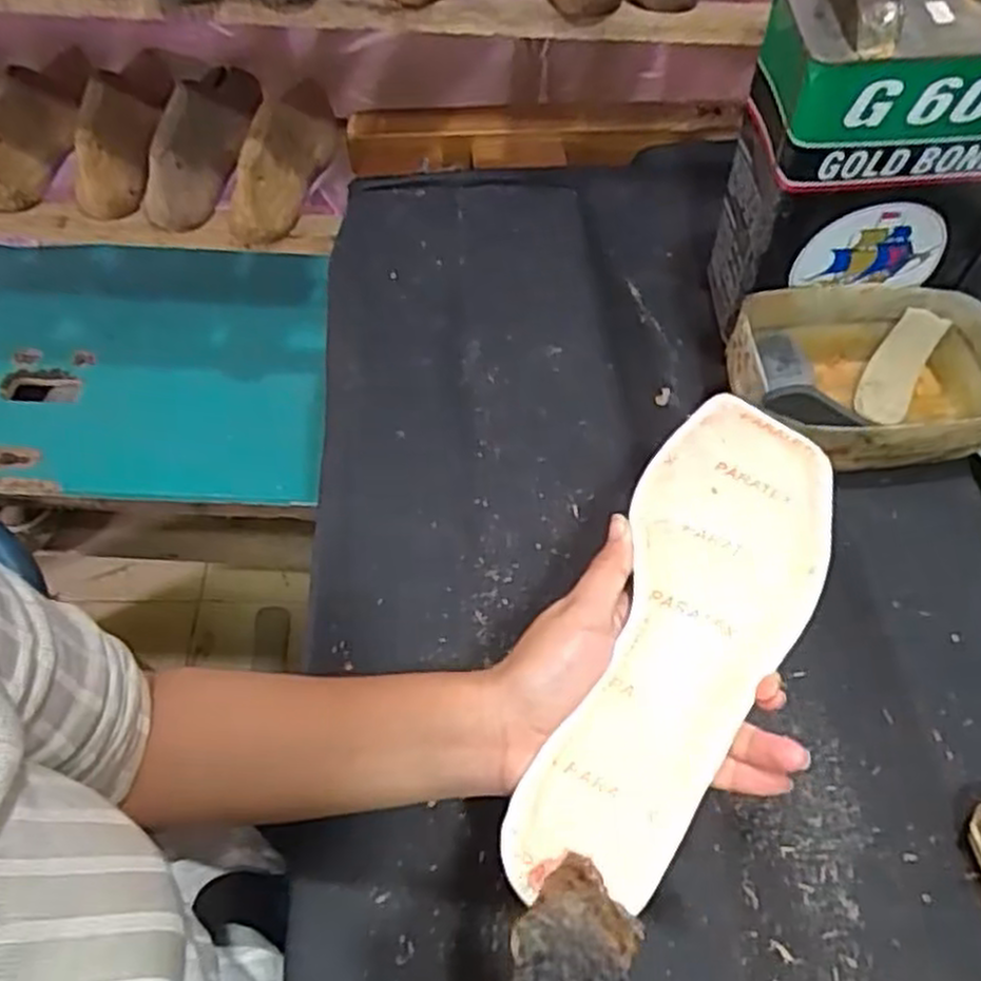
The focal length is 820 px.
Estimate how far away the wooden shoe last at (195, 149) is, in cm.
78.0
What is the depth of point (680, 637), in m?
0.347
